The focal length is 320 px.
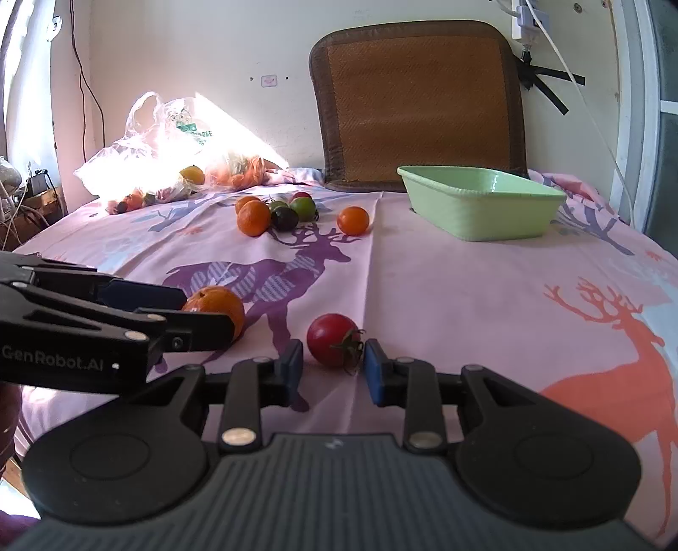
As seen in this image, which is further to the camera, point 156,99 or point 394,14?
point 156,99

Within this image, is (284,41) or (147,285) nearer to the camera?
(147,285)

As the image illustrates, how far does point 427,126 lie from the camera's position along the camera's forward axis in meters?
0.508

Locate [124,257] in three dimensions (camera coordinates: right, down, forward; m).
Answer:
(-0.229, -0.017, 0.295)

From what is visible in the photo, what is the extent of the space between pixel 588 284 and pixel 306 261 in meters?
0.254

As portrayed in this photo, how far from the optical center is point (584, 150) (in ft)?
1.504

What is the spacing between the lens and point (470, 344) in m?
0.170

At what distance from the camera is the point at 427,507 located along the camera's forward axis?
0.127ft

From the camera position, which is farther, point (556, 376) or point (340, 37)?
point (340, 37)

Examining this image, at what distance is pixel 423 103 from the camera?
49.2 cm

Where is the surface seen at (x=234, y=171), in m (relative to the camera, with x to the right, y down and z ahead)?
(-0.185, -0.190, 0.556)

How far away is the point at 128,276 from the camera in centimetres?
25.7

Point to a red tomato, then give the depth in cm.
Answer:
(332, 339), 13.8 cm

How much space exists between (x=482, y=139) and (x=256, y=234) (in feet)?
1.443

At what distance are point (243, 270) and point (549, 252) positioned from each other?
0.295 meters

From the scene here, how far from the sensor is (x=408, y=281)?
23.2 cm

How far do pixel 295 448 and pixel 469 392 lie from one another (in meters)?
0.049

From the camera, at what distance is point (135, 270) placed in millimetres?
268
